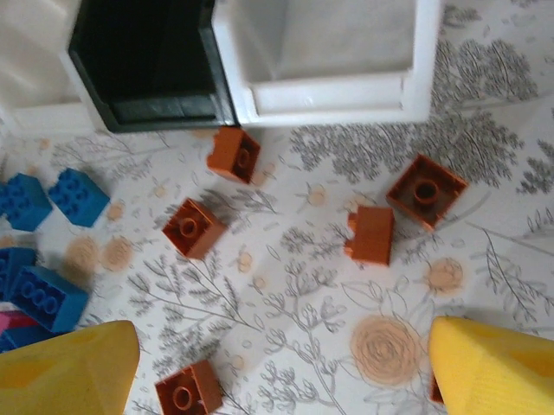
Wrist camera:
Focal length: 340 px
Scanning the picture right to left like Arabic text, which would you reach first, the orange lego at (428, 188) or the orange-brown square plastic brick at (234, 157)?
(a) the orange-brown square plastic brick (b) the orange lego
b
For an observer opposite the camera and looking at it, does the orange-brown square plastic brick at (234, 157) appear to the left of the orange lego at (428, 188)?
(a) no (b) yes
a
